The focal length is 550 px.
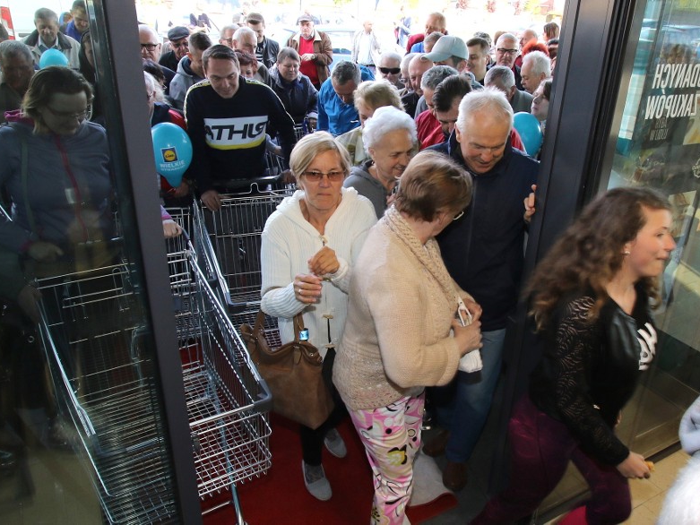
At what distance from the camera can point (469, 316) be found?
1.97 metres

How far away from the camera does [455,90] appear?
2.95 metres

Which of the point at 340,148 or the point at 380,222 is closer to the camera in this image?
the point at 380,222

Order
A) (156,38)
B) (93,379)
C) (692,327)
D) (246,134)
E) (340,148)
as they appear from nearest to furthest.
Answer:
(93,379) → (340,148) → (692,327) → (246,134) → (156,38)

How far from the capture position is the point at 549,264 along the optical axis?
1776 millimetres

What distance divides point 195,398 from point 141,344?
131 cm

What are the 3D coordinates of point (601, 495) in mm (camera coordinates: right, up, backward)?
(904, -838, -1957)

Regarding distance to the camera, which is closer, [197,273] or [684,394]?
[197,273]

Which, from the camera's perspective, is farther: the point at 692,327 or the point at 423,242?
the point at 692,327

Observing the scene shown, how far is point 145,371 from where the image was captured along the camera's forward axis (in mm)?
1381

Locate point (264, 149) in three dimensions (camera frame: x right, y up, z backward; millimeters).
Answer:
(-606, 807, -3909)

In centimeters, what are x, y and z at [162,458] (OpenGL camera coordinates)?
(-50, -53, -148)

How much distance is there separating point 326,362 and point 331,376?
6cm

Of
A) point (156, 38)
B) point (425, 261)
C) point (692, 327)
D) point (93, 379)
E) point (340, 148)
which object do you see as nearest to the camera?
point (93, 379)

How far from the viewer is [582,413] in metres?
1.72

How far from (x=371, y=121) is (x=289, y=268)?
89 cm

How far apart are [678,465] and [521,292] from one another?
5.17 ft

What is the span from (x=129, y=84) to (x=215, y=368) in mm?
1642

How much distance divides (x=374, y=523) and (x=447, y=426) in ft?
3.03

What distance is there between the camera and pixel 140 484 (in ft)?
5.24

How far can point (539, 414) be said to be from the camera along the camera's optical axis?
1.90m

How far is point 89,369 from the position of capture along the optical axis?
145cm

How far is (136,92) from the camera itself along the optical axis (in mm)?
1070
